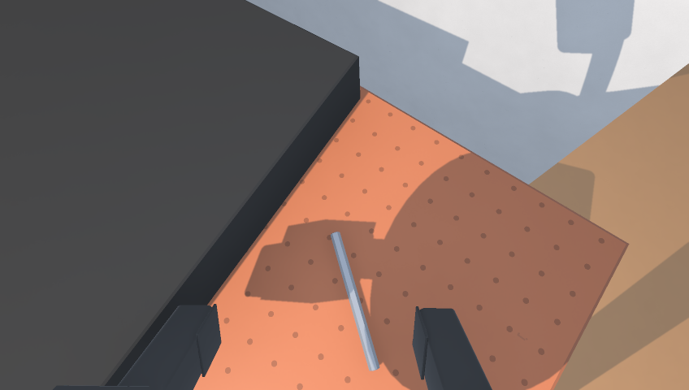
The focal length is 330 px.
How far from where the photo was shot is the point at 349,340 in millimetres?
138

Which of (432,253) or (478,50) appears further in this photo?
(478,50)

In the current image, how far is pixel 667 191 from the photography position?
103.1 cm

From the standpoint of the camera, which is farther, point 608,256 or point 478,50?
point 478,50

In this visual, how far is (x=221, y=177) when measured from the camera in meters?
0.130

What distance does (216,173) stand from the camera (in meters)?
0.130

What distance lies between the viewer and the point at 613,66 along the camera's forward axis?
0.269m

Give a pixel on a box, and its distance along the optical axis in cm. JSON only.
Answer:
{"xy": [143, 166], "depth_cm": 13.4}

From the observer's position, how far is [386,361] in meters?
0.135

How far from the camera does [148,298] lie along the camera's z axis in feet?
0.384

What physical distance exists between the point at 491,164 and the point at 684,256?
123.6 centimetres

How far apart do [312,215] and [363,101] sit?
0.066m

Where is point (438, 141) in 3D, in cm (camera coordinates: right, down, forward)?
(4.6, -2.6, 16.4)

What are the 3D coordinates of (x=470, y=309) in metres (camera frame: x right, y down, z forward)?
(0.052, 0.047, 0.139)

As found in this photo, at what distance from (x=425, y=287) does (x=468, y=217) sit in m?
0.037

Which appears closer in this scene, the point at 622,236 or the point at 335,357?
the point at 335,357

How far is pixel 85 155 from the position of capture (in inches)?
5.39
